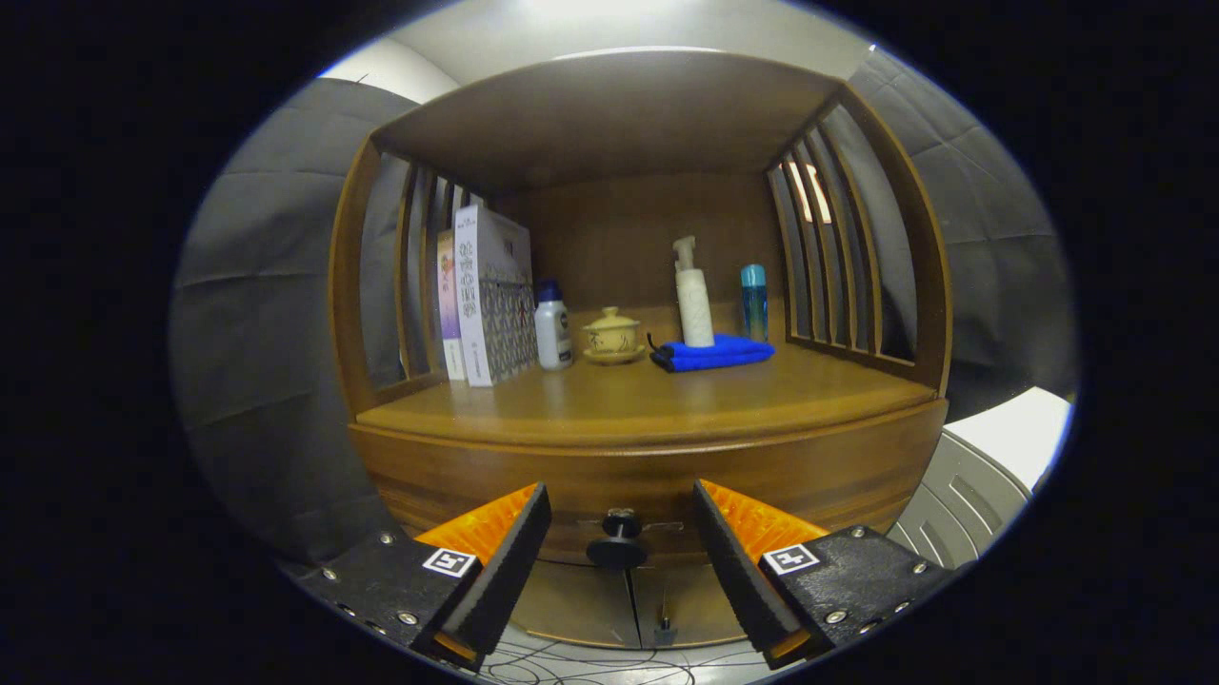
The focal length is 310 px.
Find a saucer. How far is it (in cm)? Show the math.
Position in the image: (615, 360)
Endpoints: (586, 358), (639, 353)
Span in pixels = √((639 - 586)² + (358 - 353)²) = 53 px
Physical span ≈ 7.1 cm
Depth = focal length · physical span / span in pixels = 310 · 7.1 / 53 = 41.5 cm
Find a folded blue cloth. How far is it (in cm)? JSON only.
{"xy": [714, 353], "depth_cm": 35.1}
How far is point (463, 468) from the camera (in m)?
0.197
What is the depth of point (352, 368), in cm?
22.4
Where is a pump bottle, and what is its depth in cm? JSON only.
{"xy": [693, 295], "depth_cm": 42.1}
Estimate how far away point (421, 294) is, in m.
0.345
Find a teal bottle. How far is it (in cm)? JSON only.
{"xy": [753, 300], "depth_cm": 40.2}
